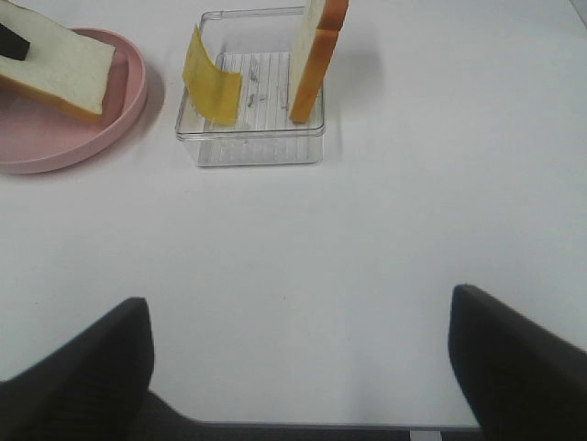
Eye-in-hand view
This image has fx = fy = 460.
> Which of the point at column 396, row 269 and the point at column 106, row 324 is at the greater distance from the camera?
The point at column 396, row 269
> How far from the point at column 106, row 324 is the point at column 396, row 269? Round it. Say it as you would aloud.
Thirty centimetres
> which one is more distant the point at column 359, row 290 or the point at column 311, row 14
The point at column 311, row 14
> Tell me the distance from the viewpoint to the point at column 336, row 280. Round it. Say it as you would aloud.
Thirty-seven centimetres
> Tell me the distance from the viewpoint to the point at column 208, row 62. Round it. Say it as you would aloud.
Forty-eight centimetres
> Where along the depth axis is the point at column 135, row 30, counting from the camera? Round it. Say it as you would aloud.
Fifty-nine centimetres
